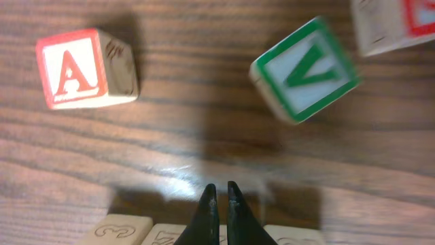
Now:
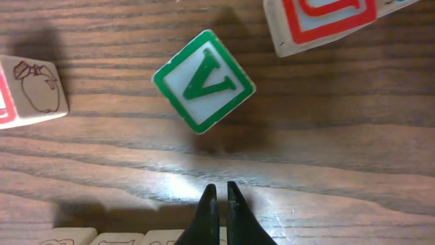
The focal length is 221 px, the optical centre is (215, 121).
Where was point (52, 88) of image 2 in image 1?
[129, 71]
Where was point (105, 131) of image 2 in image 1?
[174, 118]
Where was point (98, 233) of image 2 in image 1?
[154, 222]
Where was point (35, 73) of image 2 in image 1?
[119, 55]
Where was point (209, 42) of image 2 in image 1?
[316, 31]
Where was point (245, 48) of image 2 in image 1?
hidden
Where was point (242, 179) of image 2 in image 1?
[311, 178]
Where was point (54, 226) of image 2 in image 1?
[108, 212]
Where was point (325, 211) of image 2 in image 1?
[398, 219]
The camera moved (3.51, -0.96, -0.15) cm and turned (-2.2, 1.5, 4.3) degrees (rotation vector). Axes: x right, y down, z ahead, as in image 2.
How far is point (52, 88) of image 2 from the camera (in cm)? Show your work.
Same point in image 1: (129, 71)
Lens distortion: small
With the camera's turn undone = (129, 71) rotated by (2.2, -1.5, -4.3) degrees = (118, 68)
Parallax in x = 118 - 52 = 66 px
Pixels from centre = 118 - 215 = -97 px
Depth = (focal length · move right - pixels from centre · move ahead) / parallax = (221 · 3.51 - (-97) · (-0.15)) / 66 = (775.71 - 14.55) / 66 = 761.16 / 66 = 11.5 cm
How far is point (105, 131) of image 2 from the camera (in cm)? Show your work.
Same point in image 1: (174, 118)
Lens distortion: small
With the camera's turn undone = (174, 118) rotated by (2.2, -1.5, -4.3) degrees = (168, 113)
Parallax in x = 168 - 105 = 63 px
Pixels from centre = 168 - 215 = -47 px
Depth = (focal length · move right - pixels from centre · move ahead) / parallax = (221 · 3.51 - (-47) · (-0.15)) / 63 = (775.71 - 7.05) / 63 = 768.66 / 63 = 12.2 cm
